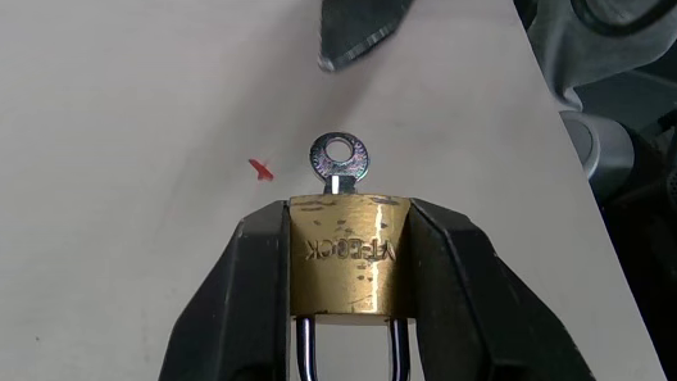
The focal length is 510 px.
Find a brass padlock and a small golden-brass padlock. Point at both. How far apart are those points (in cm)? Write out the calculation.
Brass padlock: at (350, 267), depth ≈ 8.9 cm
Small golden-brass padlock: at (348, 239), depth ≈ 9.2 cm
Offset in the image plane ≈ 0.5 cm
Depth offset = 9.2 - 8.9 = 0.3 cm
Total distance = sqrt(offset in the image plane^2 + depth offset^2) = sqrt(0.5^2 + 0.3^2) = 0.6 cm
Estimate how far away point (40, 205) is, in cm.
21.0
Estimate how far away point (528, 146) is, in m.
0.26
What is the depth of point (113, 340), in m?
0.19
